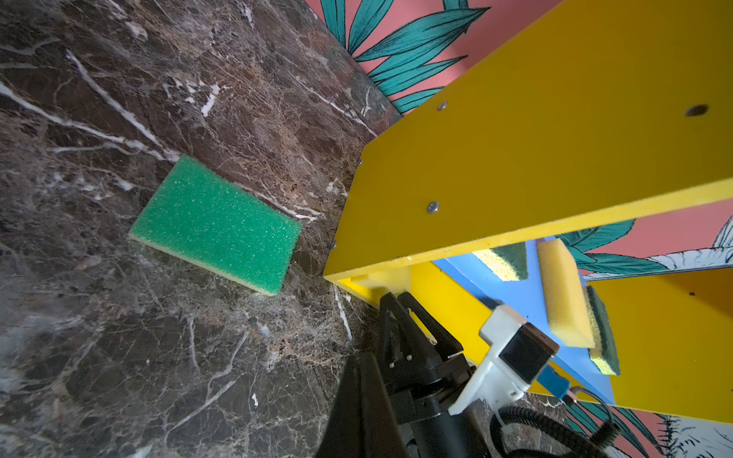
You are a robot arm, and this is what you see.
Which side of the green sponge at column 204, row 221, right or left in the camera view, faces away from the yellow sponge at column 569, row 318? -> left
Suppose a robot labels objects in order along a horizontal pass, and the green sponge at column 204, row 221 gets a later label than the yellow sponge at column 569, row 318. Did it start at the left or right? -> right
